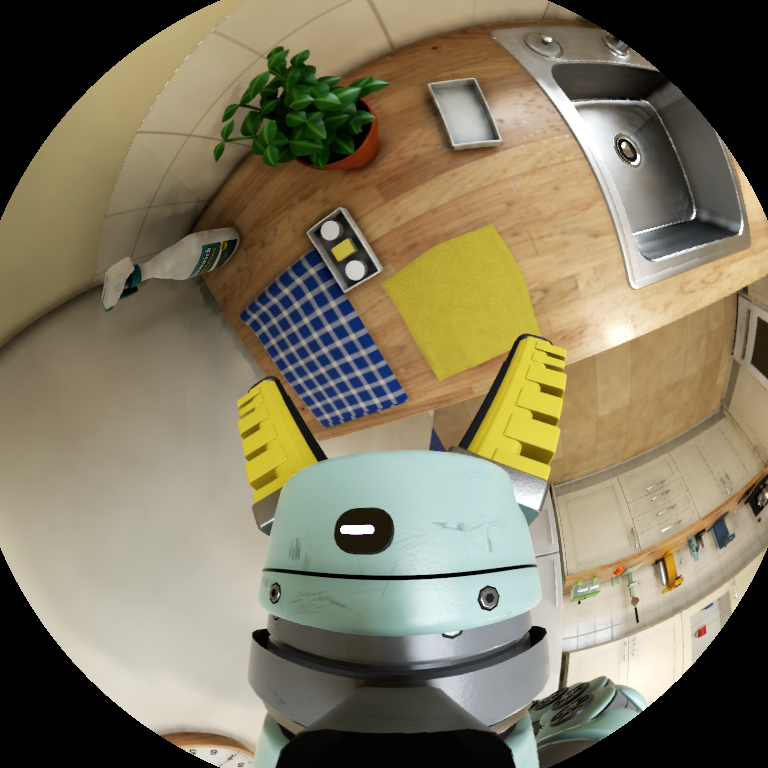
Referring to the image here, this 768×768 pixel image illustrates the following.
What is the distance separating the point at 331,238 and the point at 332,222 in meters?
0.026

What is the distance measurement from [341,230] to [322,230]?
3.0 centimetres

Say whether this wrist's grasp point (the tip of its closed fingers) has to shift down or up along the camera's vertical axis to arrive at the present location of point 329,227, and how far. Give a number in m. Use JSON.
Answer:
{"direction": "up", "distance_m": 0.234}

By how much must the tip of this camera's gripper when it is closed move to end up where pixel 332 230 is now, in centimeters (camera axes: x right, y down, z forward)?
(-8.3, -22.9, 20.7)

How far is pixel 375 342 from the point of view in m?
0.436

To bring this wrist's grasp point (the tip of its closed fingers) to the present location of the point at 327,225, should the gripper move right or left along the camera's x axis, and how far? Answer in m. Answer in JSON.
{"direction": "left", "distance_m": 0.091}

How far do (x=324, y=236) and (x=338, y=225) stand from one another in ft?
0.093

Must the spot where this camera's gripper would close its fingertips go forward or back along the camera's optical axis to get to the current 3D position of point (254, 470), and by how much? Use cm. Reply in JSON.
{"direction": "back", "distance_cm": 4.8}

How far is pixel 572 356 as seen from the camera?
0.351 metres

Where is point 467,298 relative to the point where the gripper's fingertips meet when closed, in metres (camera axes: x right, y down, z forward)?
(0.121, -0.129, 0.236)

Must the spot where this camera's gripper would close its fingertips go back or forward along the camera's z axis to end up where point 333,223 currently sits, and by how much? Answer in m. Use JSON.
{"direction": "forward", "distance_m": 0.200}

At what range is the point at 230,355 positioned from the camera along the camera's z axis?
20.63 inches

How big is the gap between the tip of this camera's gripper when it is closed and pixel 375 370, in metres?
0.345

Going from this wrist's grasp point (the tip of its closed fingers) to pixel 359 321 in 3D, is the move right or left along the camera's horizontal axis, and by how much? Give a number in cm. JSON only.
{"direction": "left", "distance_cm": 4.8}

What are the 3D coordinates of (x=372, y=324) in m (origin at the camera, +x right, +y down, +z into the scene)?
(-0.020, -0.101, 0.419)

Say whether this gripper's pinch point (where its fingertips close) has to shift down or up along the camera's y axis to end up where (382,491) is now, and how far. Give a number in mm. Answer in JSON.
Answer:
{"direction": "down", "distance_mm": 20}

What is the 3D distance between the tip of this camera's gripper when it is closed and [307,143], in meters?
0.214

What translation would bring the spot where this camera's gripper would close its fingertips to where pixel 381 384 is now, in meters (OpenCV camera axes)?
(-0.011, 0.002, 0.359)

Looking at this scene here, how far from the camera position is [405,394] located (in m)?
0.476

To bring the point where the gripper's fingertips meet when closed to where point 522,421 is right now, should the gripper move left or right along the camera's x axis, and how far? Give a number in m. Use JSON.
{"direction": "right", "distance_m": 0.033}
